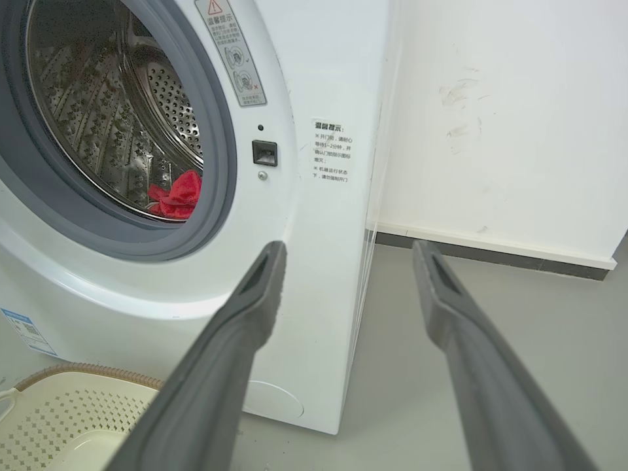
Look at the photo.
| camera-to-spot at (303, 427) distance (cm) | 53.5 |
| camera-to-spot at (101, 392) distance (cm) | 50.1 |
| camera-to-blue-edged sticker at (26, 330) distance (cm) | 59.9 |
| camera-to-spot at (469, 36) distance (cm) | 64.9 |
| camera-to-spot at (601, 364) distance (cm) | 62.8 |
